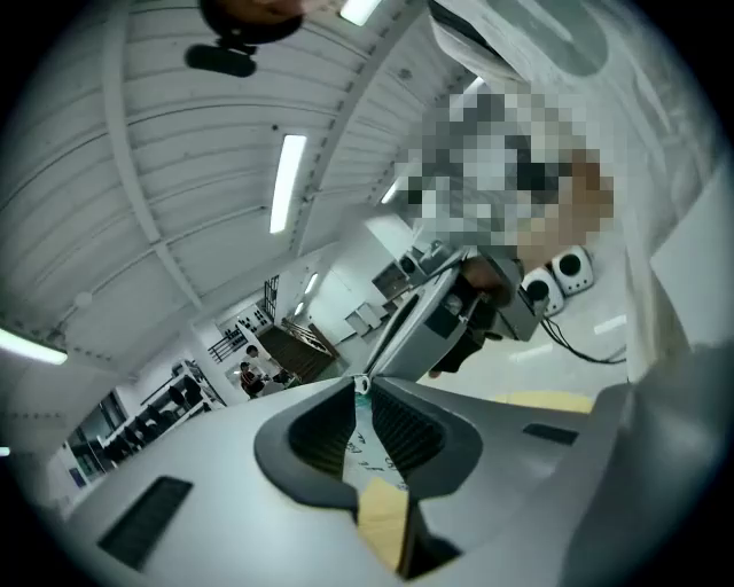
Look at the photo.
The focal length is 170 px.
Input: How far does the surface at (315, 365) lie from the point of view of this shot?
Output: 4.75 m, roughly.
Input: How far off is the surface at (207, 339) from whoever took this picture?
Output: Close to 4.48 m.
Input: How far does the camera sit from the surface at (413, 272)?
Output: Around 0.17 m.
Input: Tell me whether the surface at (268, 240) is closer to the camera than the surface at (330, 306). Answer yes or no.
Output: yes
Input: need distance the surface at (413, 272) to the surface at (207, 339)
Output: Approximately 7.02 m.
